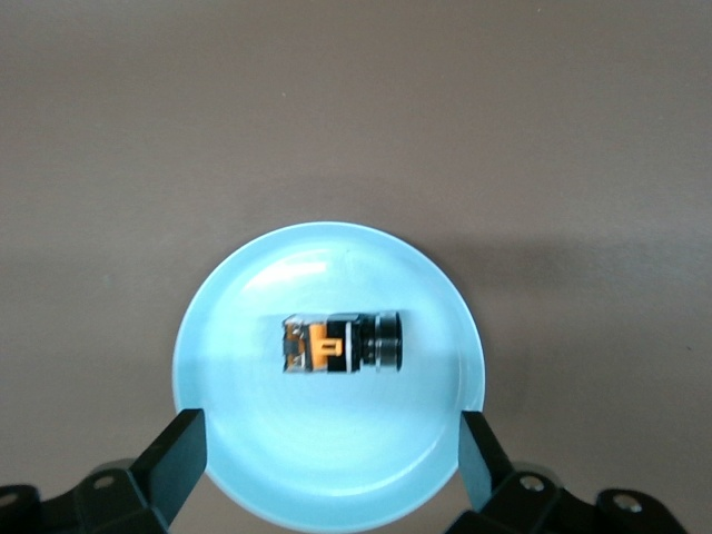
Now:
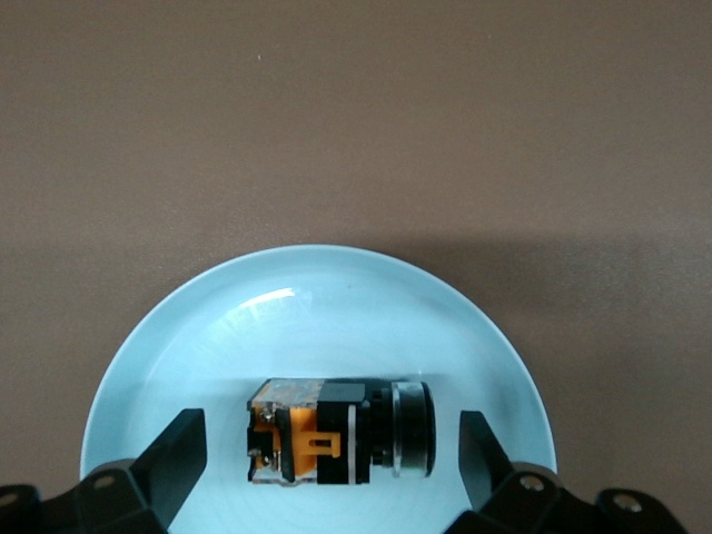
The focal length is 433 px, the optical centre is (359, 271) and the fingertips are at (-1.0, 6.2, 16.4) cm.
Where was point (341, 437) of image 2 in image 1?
[342, 342]
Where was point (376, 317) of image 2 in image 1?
[367, 272]
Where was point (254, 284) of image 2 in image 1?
[283, 249]
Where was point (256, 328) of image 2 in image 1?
[286, 280]
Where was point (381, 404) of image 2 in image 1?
[367, 325]
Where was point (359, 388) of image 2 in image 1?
[354, 316]
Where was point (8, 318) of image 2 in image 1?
[116, 277]
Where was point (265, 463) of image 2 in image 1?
[294, 361]
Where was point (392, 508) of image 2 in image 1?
[374, 389]
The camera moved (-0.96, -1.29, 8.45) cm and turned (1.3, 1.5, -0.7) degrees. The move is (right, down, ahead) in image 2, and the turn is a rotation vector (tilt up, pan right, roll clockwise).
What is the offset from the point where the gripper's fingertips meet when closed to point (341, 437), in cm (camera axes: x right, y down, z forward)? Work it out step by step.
Same point in image 1: (342, 342)
Lens distortion: small
With the camera's turn undone = (342, 342) rotated by (-1.3, -1.5, 0.7) degrees = (330, 352)
Parallax in y = 352 - 437 = -85 px
Pixels from centre = 352 - 271 = 81 px
Depth = (focal length * move down - pixels from centre * move ahead) / parallax = (433 * (-1.29) - 81 * 8.45) / (-85) = (-558.57 - 684.45) / (-85) = -1243.02 / (-85) = 14.6 cm
Right of the camera = (x - centre x) * depth / focal length = (341 - 359) * 14.6 / 433 = -0.6 cm
Down from the camera = (y - centre y) * depth / focal length = (437 - 271) * 14.6 / 433 = 5.6 cm
From the fingertips = (right, down, depth) - fingertips = (-0.6, 5.6, 14.6) - (-1.0, 6.2, 16.4) = (0.4, -0.6, -1.8) cm
If I closed now, would that point be between the fingertips? yes
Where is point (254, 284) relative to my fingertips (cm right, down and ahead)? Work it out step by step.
Same point in image 1: (283, 249)
Lens distortion: small
With the camera's turn undone = (283, 249) rotated by (-1.3, -1.5, 0.7) degrees = (272, 258)
Parallax in y = 258 - 284 = -26 px
Pixels from centre = 258 - 271 = -13 px
Depth = (focal length * move down - pixels from centre * move ahead) / parallax = (433 * (-1.29) - (-13) * 8.45) / (-26) = (-558.57 - (-109.85)) / (-26) = -448.72 / (-26) = 17.3 cm
Right of the camera = (x - centre x) * depth / focal length = (254 - 359) * 17.3 / 433 = -4.2 cm
Down from the camera = (y - centre y) * depth / focal length = (284 - 271) * 17.3 / 433 = 0.5 cm
From the fingertips = (right, down, depth) - fingertips = (-4.2, 0.5, 17.3) - (-1.0, 6.2, 16.4) = (-3.2, -5.7, 0.9) cm
If I closed now, would that point be between the fingertips? no
